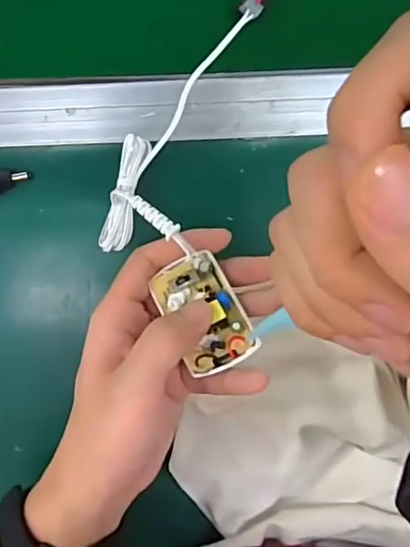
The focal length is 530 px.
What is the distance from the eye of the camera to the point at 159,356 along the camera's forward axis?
24.4 cm

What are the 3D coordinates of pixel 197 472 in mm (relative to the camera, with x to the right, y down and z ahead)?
(-9, 122, 341)

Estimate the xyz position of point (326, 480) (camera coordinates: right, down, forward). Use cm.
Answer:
(6.9, 12.6, 35.6)

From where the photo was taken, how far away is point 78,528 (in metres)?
0.260

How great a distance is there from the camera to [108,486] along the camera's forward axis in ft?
0.831

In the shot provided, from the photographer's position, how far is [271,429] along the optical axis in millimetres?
321

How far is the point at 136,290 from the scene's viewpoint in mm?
281

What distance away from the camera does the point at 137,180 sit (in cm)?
33.6

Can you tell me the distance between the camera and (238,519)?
1.141 ft

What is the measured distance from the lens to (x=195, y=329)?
25.5 cm

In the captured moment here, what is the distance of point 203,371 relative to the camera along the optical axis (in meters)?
0.277
